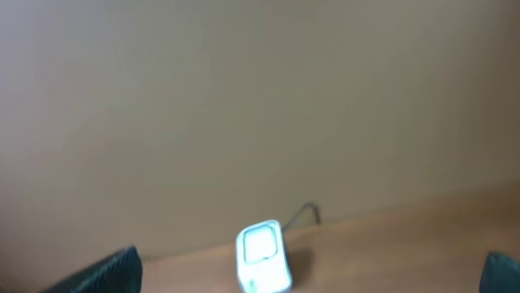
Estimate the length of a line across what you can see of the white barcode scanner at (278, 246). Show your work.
True size ≈ 12.7 cm
Opposite edges: (268, 220), (292, 280)
Size in pixels = √((292 − 268)² + (280 − 220)²) = 65 px
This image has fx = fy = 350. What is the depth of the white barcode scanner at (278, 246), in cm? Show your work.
Distance from the camera = focal length × true size ÷ size in pixels = 350 × 12.7 ÷ 65 = 68.4 cm
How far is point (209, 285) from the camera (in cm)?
73.6
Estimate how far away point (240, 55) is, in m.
0.681
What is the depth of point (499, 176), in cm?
76.1
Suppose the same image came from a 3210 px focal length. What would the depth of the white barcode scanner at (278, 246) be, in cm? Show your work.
Distance from the camera = focal length × true size ÷ size in pixels = 3210 × 12.7 ÷ 65 = 627.2 cm
